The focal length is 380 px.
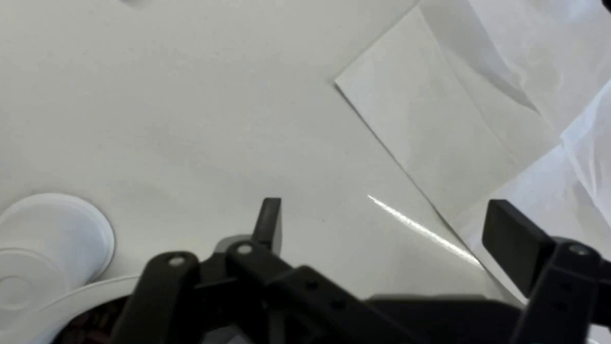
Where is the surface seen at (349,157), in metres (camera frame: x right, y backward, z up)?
(0.024, -0.207, 0.008)

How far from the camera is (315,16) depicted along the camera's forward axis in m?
0.19

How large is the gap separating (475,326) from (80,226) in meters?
0.17

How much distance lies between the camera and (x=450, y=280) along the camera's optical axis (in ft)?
0.80

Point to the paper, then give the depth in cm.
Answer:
(457, 132), 21.8 cm

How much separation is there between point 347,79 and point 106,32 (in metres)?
0.11

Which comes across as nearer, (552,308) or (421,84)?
(552,308)

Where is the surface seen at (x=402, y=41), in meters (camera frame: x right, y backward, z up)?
(0.051, -0.198, 0.069)

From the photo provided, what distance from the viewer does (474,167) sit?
0.23 meters

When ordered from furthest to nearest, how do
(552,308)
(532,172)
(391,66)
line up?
(532,172) → (391,66) → (552,308)

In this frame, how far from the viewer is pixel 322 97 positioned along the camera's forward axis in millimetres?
196

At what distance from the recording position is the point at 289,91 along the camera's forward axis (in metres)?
0.19

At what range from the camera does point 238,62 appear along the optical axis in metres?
0.18

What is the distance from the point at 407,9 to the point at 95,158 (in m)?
0.17

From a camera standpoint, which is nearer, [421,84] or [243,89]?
[243,89]

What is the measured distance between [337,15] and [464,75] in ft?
0.26

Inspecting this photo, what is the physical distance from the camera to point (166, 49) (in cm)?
17.5

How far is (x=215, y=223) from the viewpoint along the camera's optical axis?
0.654 ft
